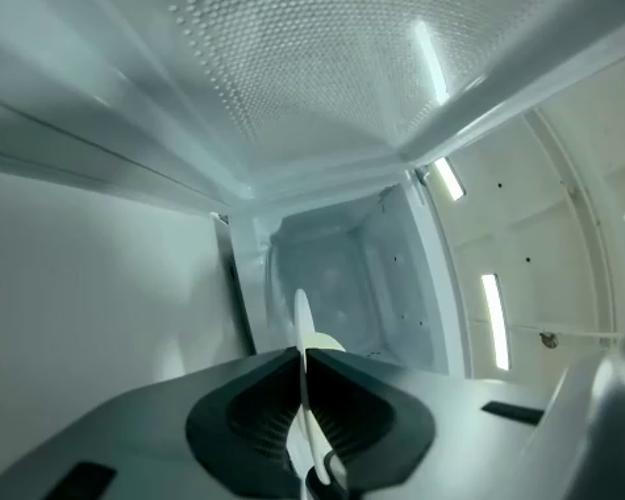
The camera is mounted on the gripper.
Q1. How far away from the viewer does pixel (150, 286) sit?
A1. Approximately 9.9cm

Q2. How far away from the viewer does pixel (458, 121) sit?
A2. Approximately 10.1cm

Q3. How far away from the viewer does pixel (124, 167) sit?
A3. Approximately 5.6cm

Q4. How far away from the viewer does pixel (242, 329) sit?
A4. Approximately 21.6cm

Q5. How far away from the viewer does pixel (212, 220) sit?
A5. Approximately 21.4cm

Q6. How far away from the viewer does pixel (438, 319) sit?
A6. Approximately 19.9cm

